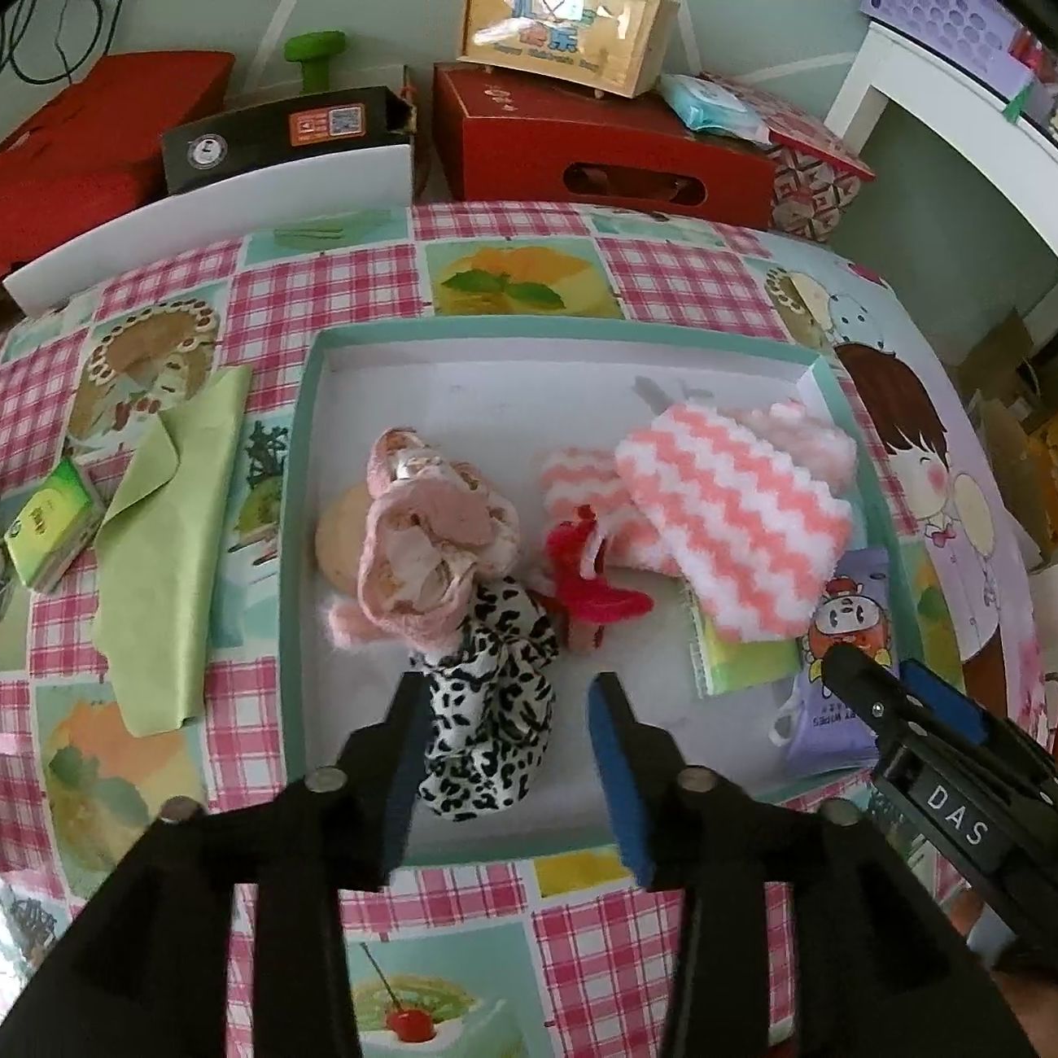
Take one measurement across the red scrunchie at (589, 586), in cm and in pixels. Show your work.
Real size ≈ 4.0 cm
Edges: (549, 531), (611, 624)
Apparent size = √((611 - 549)² + (624 - 531)²) = 112 px
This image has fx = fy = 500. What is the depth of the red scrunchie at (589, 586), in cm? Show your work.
Distance = focal length × real size / apparent size = 500 × 4.0 / 112 = 17.9 cm
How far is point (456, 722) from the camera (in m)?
0.15
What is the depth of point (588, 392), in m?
0.24
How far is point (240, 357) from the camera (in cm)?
23.6
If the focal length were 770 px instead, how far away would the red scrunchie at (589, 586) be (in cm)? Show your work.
Distance = focal length × real size / apparent size = 770 × 4.0 / 112 = 27.5 cm
